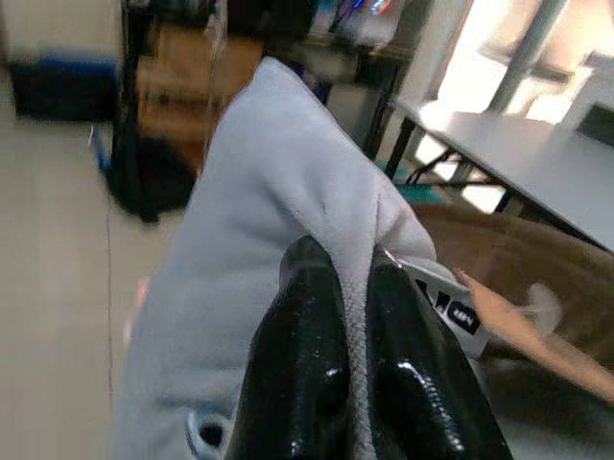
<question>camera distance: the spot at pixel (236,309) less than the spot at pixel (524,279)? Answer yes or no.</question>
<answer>Yes.</answer>
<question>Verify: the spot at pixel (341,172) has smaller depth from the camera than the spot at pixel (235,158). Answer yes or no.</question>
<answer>Yes.</answer>
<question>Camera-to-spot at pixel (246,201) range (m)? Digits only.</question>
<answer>0.122</answer>
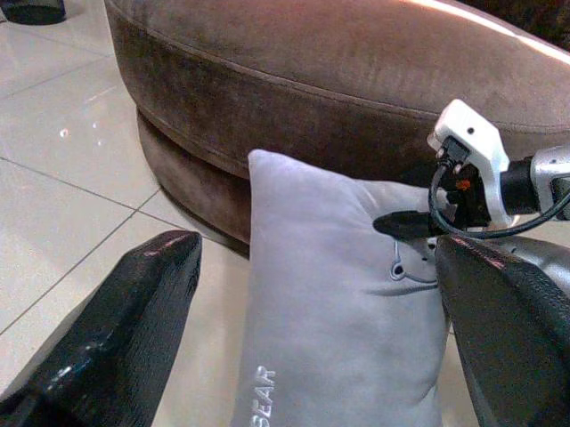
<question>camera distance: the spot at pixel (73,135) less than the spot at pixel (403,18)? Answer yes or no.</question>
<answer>No.</answer>
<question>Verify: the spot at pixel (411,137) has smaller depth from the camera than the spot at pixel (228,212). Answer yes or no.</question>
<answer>Yes.</answer>
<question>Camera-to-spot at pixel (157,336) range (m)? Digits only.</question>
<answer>0.072</answer>
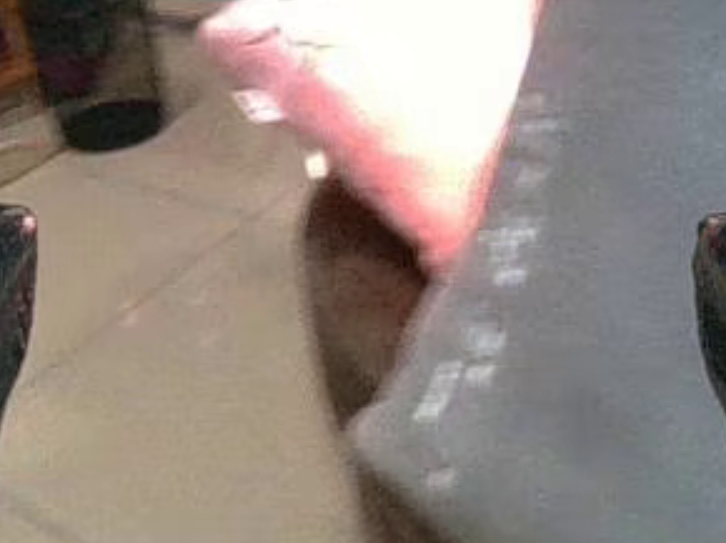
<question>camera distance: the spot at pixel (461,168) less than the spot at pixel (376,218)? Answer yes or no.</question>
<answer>Yes.</answer>
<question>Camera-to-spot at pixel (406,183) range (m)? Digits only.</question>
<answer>0.566</answer>
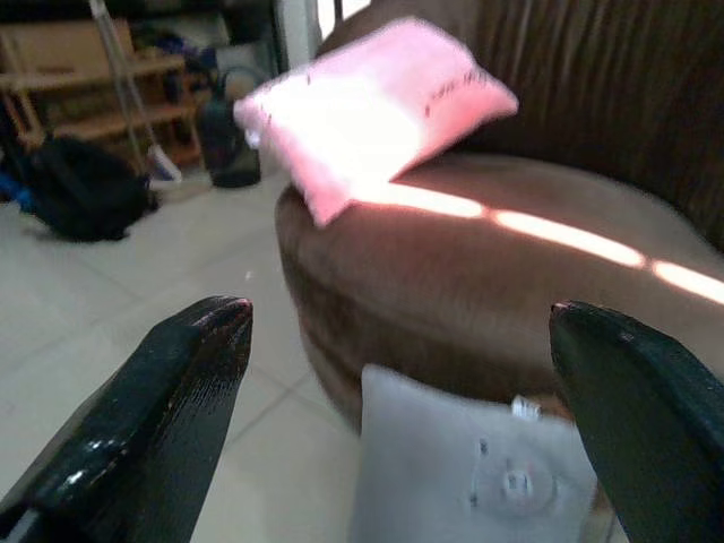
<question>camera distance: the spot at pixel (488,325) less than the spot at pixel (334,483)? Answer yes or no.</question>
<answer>Yes.</answer>
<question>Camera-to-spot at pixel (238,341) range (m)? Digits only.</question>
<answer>0.094</answer>
